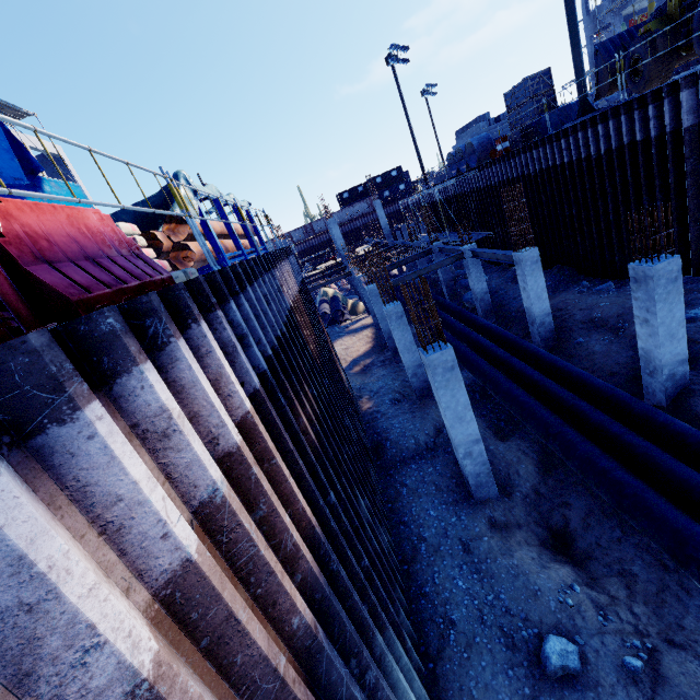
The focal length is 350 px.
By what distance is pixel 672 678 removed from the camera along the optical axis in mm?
5078

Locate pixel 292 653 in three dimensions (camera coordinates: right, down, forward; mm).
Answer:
(-414, 2190, 2525)

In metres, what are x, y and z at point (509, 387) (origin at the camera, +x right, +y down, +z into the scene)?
(4.64, 1.10, 10.20)

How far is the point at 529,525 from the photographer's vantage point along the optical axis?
8500mm

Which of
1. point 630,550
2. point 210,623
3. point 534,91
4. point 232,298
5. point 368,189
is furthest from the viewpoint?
point 368,189

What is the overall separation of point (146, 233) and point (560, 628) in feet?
31.9

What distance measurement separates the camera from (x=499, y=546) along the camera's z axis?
7734mm

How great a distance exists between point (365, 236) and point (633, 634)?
54143 millimetres

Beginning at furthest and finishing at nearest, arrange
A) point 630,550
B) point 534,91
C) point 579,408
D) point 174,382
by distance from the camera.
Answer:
1. point 534,91
2. point 579,408
3. point 630,550
4. point 174,382

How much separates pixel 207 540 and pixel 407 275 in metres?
16.2

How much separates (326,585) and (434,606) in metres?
5.10

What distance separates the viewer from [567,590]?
653 cm

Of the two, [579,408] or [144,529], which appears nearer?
[144,529]

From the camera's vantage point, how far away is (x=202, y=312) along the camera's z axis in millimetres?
3242

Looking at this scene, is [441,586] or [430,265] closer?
[441,586]

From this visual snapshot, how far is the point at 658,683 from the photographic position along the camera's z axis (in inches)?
201

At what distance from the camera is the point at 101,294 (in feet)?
8.20

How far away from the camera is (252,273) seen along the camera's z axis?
561 cm

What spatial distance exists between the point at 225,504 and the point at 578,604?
728 centimetres

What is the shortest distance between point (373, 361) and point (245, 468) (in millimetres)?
18730

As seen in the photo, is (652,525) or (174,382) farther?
(652,525)

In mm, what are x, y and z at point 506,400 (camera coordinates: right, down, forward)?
(4477, 1451, 9984)

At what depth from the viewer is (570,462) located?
7.46 metres
